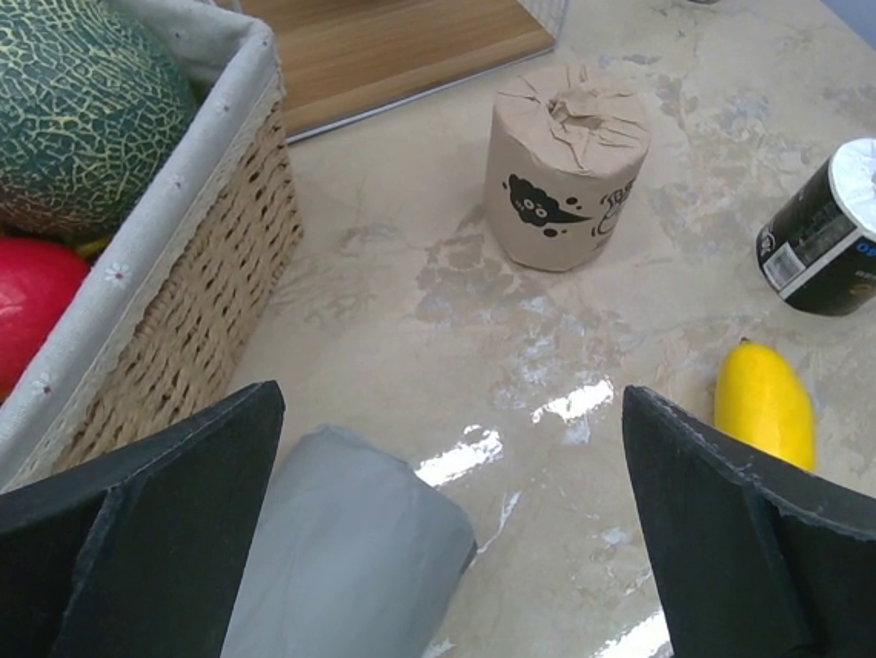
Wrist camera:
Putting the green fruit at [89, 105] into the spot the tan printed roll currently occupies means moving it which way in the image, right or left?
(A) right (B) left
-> A
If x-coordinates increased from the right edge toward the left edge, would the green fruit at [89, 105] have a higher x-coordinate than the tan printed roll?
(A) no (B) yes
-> B
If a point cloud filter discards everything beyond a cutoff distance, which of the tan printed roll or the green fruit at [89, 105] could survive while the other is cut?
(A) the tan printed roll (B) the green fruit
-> B
